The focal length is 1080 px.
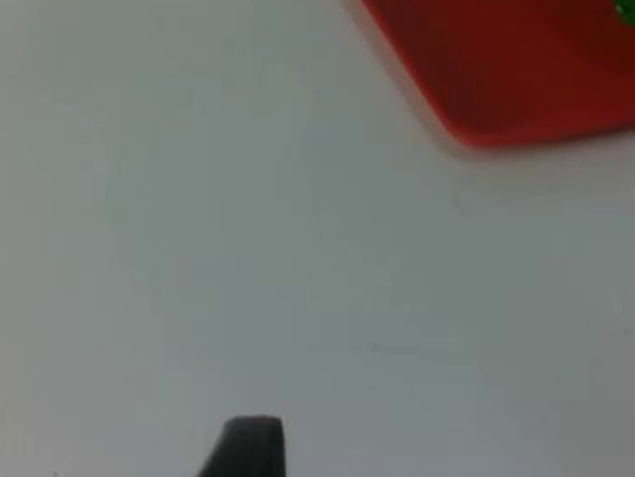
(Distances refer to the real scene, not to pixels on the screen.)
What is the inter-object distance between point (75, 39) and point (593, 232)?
0.30 m

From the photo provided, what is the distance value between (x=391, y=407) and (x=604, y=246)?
125mm

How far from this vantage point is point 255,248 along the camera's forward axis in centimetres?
50.0

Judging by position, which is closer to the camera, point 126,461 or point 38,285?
point 126,461

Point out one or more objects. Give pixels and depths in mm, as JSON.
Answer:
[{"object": "tray", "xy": [483, 15], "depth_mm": 581}]

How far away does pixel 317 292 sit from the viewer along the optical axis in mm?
483

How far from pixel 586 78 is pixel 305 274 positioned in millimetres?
182

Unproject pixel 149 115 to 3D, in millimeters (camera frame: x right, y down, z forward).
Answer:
(-86, -63, 555)

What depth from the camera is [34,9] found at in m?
0.61

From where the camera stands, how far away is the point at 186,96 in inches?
22.13

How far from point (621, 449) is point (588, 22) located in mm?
244

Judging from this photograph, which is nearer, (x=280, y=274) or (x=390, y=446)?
(x=390, y=446)

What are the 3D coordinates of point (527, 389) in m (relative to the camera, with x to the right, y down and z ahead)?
(0.086, 0.062, 0.448)

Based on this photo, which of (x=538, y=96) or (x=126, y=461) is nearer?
(x=126, y=461)

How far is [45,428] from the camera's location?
45.0 cm

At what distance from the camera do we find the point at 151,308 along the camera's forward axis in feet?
1.58

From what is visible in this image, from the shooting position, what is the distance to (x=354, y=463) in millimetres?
432

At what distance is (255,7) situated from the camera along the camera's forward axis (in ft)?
1.97
